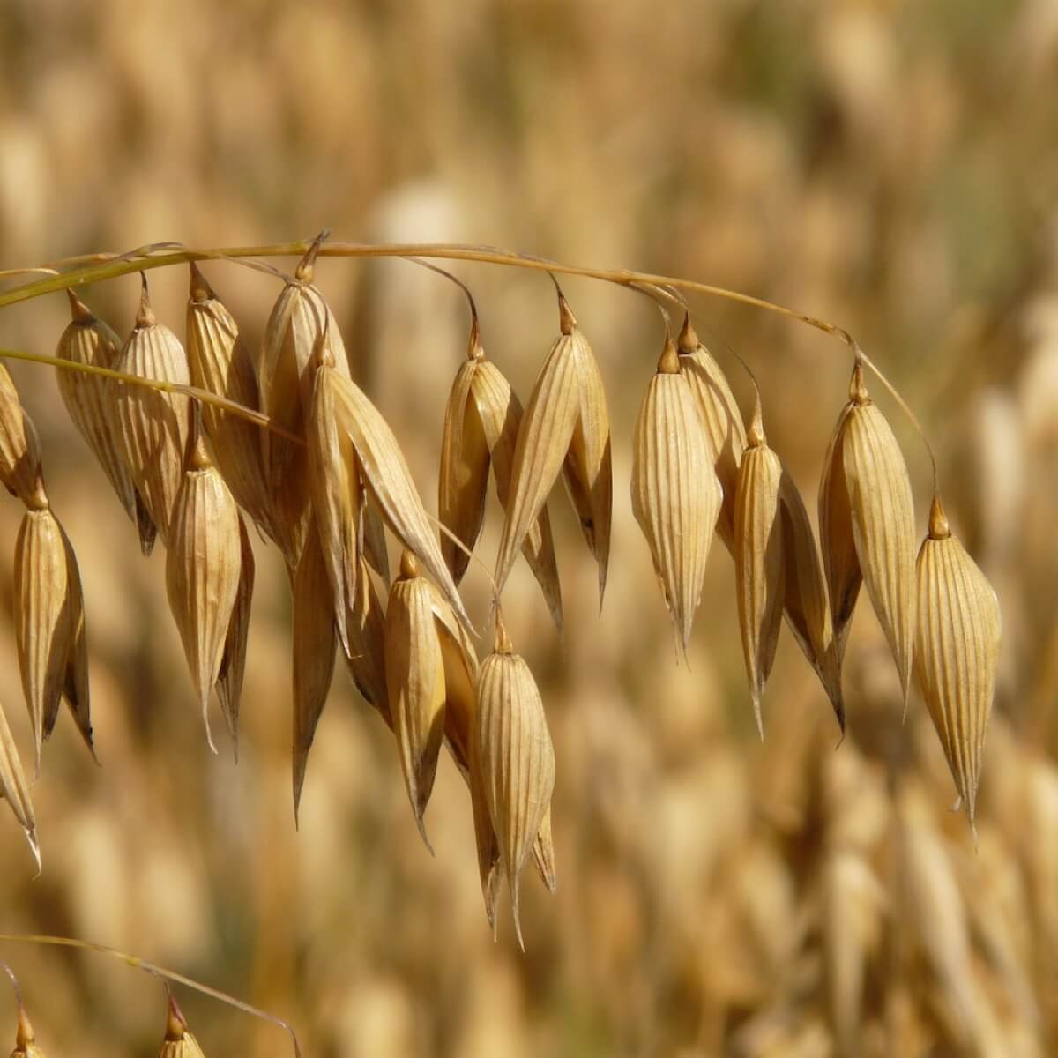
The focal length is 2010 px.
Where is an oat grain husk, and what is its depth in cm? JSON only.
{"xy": [760, 557], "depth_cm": 14.5}
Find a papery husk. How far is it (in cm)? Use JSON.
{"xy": [880, 523], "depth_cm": 14.4}
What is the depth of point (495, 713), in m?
0.141
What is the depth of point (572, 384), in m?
0.143
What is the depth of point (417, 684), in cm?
14.2
